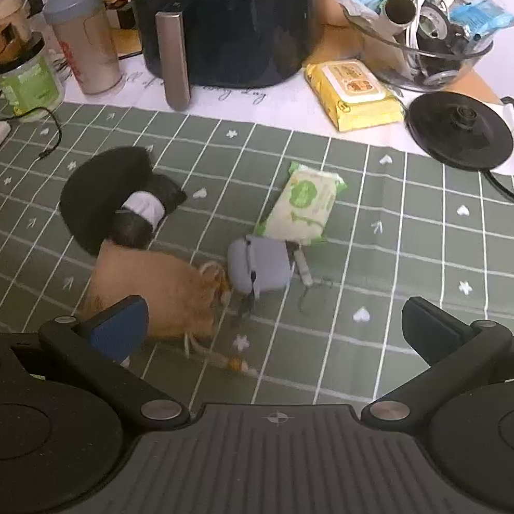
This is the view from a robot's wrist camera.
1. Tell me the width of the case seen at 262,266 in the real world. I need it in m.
Around 0.057 metres across.
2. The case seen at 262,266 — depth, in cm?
I'd say 34.2 centimetres.
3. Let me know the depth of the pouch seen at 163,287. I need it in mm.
About 332 millimetres.
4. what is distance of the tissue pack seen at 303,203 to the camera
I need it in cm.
Maybe 37.5 centimetres.
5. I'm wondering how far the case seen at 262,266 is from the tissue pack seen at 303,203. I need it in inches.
About 3.0 inches.
